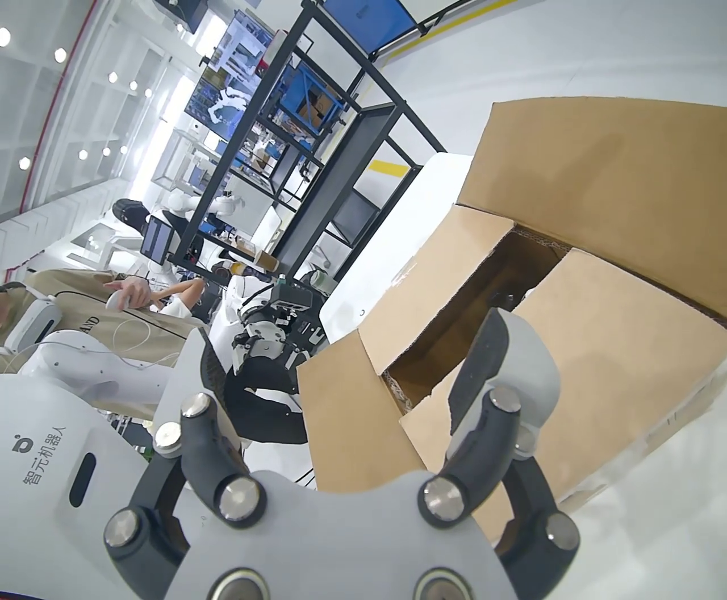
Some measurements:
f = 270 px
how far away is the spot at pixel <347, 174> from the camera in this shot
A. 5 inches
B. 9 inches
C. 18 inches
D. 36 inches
D.
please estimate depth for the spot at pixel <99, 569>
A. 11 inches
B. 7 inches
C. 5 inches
A.
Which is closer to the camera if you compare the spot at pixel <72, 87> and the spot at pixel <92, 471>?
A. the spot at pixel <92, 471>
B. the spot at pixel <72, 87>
A.
